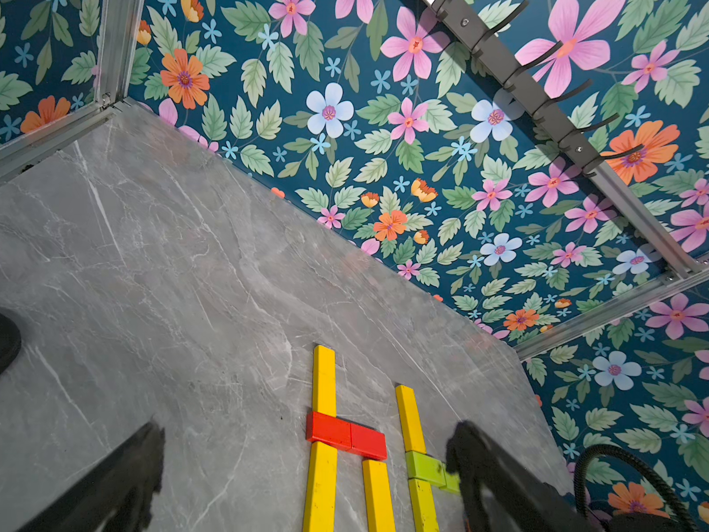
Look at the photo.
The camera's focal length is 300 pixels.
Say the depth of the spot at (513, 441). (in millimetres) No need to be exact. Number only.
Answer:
639
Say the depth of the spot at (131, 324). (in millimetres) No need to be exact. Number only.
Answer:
289
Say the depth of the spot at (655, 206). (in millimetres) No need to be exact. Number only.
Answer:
680
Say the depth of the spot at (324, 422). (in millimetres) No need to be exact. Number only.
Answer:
364
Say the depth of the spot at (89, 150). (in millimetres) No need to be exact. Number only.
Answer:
371
